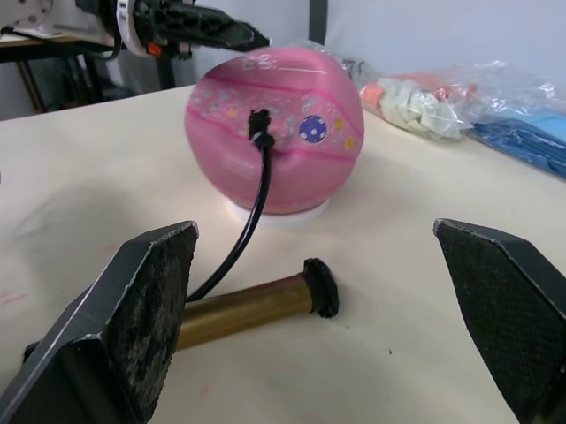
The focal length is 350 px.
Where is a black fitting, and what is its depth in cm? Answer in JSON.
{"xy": [317, 274], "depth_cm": 25.2}
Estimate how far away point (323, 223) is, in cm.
35.6
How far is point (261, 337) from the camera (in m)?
0.24
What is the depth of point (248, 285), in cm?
28.6
